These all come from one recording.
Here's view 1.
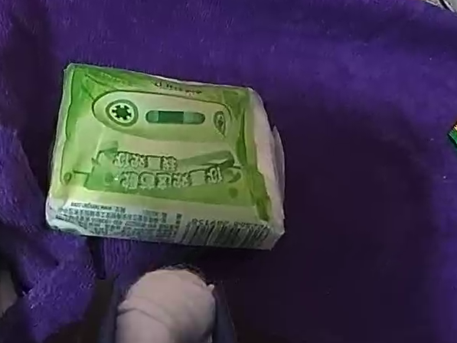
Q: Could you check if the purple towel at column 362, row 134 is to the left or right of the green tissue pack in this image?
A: right
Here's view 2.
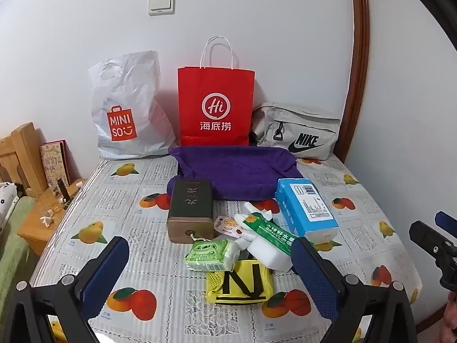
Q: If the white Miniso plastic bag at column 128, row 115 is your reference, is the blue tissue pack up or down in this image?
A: down
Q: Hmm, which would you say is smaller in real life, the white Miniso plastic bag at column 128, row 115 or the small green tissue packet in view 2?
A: the small green tissue packet
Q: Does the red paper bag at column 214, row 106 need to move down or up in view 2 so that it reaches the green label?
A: down
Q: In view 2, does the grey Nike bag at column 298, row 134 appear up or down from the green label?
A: up
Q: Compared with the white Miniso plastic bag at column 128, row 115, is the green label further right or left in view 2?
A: right
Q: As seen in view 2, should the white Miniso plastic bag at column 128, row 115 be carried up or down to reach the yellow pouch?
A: down
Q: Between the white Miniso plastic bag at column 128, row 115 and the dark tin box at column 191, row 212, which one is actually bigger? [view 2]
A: the white Miniso plastic bag
